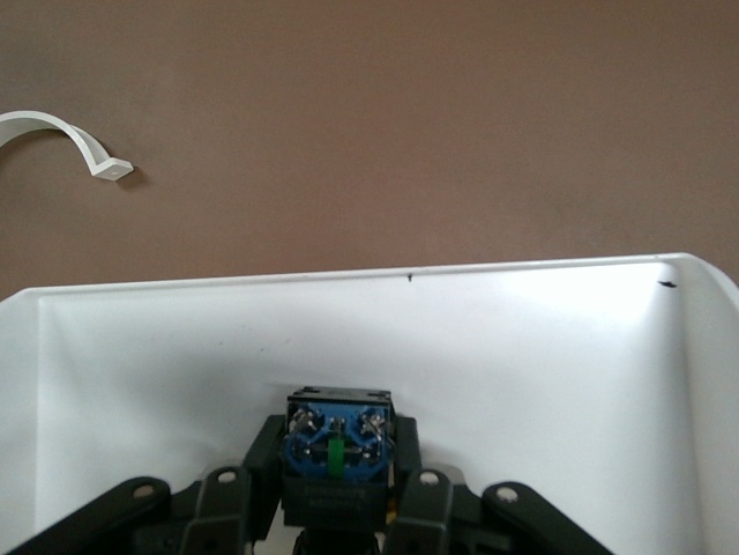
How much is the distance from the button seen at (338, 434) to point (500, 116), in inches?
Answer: Looks like 12.8 in.
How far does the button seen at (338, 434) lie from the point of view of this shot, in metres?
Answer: Maybe 0.144 m.
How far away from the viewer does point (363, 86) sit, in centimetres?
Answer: Roughly 39.3 cm from the viewpoint.
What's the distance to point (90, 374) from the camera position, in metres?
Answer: Somewhere near 0.191 m.
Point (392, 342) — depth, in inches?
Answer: I'd say 6.8 in.
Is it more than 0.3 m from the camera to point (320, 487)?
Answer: No.
